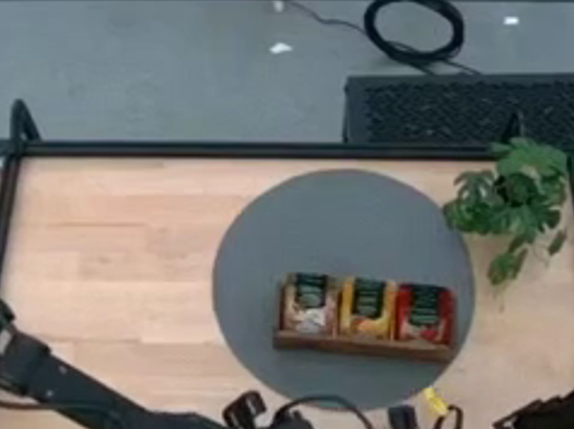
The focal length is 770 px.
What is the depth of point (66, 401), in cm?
68.8
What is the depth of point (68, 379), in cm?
69.2
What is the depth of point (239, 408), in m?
0.914
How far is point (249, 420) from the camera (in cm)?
90.3
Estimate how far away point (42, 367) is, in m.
0.679
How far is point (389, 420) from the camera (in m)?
0.943
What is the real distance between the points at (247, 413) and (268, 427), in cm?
5.5
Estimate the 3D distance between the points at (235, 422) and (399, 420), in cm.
20.0
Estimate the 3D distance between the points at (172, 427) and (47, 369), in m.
0.135
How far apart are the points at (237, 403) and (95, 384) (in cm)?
24.9
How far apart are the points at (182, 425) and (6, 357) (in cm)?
18.0
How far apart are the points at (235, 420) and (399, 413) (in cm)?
20.1
